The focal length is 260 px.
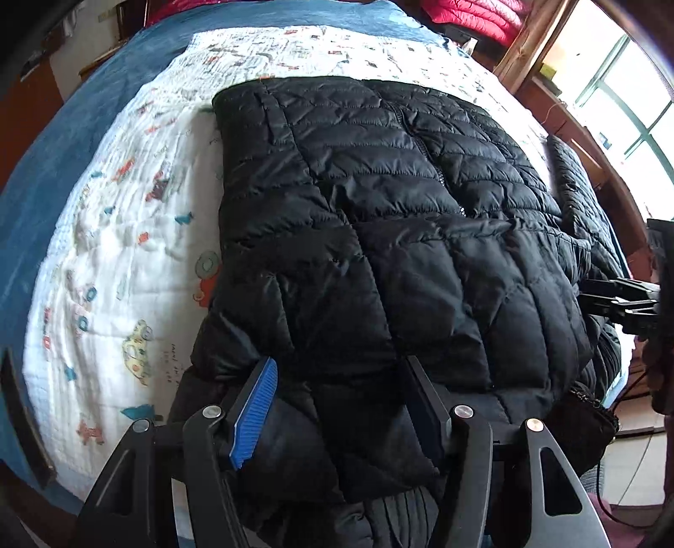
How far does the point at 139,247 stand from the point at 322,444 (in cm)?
20.4

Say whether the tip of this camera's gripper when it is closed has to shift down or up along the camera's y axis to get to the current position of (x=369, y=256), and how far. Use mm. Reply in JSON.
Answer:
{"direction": "up", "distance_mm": 55}

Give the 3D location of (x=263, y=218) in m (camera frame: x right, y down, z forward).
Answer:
(-0.048, -0.048, 0.160)

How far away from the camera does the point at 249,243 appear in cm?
15.5

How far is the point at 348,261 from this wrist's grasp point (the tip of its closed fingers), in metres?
0.053

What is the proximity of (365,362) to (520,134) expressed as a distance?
1.919 ft

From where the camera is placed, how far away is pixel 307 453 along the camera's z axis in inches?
4.41

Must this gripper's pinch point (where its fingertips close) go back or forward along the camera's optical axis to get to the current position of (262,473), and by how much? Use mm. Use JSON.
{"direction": "back", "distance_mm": 28}

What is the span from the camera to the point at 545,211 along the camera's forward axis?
0.759 feet

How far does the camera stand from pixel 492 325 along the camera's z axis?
137mm

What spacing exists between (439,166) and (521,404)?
228 mm

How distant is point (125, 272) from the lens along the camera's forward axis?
6.25 inches

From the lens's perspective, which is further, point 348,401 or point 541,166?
point 541,166

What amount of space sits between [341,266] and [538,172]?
453 mm

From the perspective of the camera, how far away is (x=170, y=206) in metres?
0.189

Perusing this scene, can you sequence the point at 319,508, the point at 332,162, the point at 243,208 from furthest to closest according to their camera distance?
the point at 332,162 → the point at 243,208 → the point at 319,508

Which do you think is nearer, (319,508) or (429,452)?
(429,452)

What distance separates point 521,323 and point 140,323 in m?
0.263

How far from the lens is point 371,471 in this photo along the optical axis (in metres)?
0.106

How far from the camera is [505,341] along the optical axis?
13.3 cm

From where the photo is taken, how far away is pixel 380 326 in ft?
0.420

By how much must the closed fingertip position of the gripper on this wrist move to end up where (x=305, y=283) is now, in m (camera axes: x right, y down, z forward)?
(-0.016, -0.039, 0.003)

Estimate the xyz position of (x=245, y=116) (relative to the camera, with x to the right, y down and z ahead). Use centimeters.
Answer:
(-9.0, -17.3, 20.1)

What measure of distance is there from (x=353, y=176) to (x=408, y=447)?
0.611 feet

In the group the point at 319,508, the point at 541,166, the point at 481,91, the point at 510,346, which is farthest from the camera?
the point at 481,91

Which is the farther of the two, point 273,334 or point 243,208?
point 243,208

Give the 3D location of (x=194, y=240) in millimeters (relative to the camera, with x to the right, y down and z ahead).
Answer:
(-112, -40, 180)
